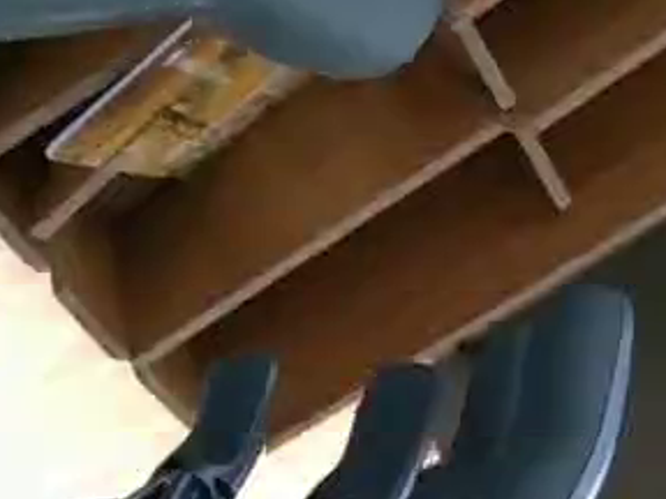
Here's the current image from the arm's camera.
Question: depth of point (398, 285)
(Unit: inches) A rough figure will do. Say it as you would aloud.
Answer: ten inches

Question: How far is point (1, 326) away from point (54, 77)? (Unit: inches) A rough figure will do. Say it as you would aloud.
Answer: seven inches

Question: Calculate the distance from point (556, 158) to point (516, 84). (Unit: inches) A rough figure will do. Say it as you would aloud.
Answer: one inch

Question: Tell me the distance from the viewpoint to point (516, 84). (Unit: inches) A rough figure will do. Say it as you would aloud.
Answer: nine inches

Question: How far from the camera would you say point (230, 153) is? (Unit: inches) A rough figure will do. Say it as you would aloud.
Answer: ten inches

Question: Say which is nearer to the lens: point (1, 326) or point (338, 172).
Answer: point (338, 172)

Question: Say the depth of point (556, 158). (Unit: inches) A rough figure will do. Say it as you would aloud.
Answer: ten inches

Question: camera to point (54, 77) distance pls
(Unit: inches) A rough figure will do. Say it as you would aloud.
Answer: eight inches

